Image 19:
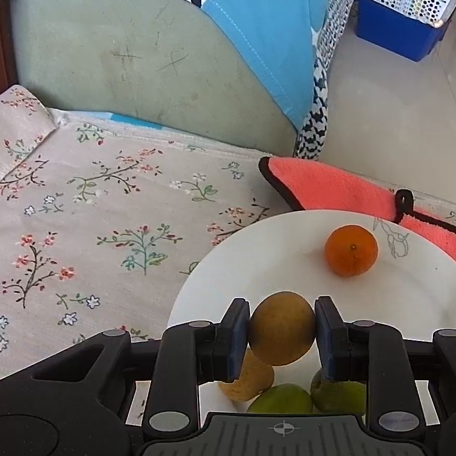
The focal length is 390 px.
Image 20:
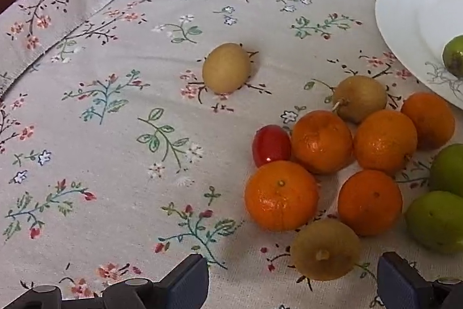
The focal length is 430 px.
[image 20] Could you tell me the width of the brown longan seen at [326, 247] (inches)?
1.1
